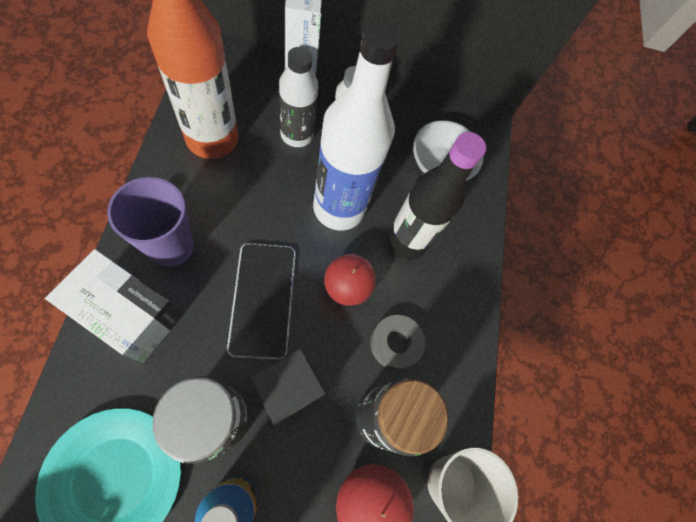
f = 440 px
**Estimate how far from the lens the cup at (473,487) is.
a: 31.9 cm b: 52.1 cm**
b

**What's the depth to the jar at (403,417)?
a: 40.3 cm b: 26.2 cm**
a

**Find how much deeper the point at (147,50) is than the plate at (107,472) in this image.
a: 107.9 cm b: 164.7 cm**
a

**distance the box at (287,386) and the plate at (107,472)
a: 21.9 cm b: 10.7 cm c: 44.7 cm**
a

**Compute the depth of the box at (287,386) in camera coordinates.
a: 81.8 cm b: 47.8 cm**
b

